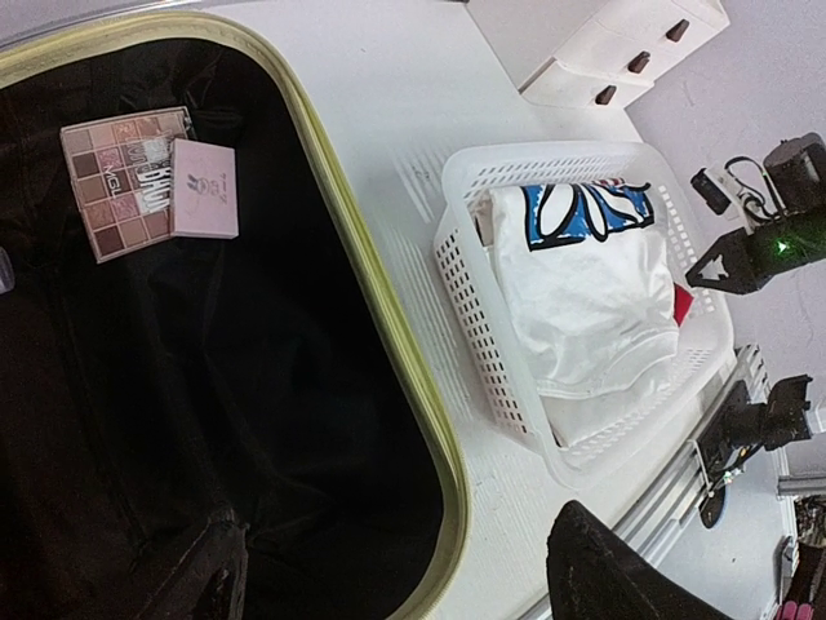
Query: From the viewpoint of someone looking out from the camera, is the small pink box at <204, 190> on their right or left?
[a] left [b] right
Result: [a]
Query: In the camera's view, would moving the gripper a little to the right bring it sideways nearer to the pink eyeshadow palette at <123, 181>?
[a] no [b] yes
Result: [a]
